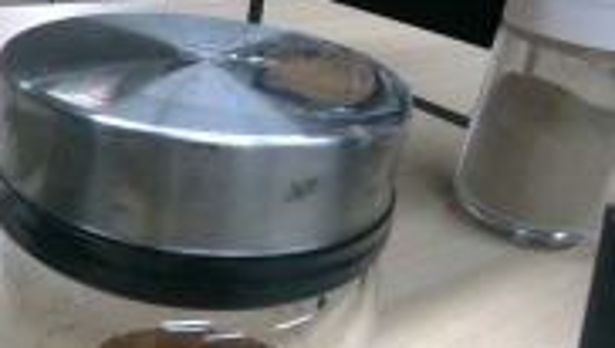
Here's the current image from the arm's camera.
Q1. Which is closer: the surface at (451, 136), the surface at (511, 167)?
A1. The surface at (511, 167).

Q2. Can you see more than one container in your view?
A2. Yes, there are two.

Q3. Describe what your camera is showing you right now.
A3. A clear jar with a round silver lid and a black band sits close to the camera on the left, with some brown contents visible inside. Behind it on the right is a smaller clear container with a whitish cap, holding a greyish-brown powder. Both are on a pale, wood-look surface, with some dark objects at the edges of the view.

Q4. Tell me if the shiny metal lid @ (190, 174) is beyond 80 millimetres from the camera.
A4. Yes.

Q5. Kindly provide the distance between the surface at (451, 136) and the shiny metal lid @ (190, 174). No need to be exact. Say it as you would aloud.
A5. Four hundred forty-six millimetres.

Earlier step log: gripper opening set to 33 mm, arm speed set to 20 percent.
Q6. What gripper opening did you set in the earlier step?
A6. The gripper opening was set to 33 mm.

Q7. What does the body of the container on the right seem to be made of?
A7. It seems to be made of clear glass.

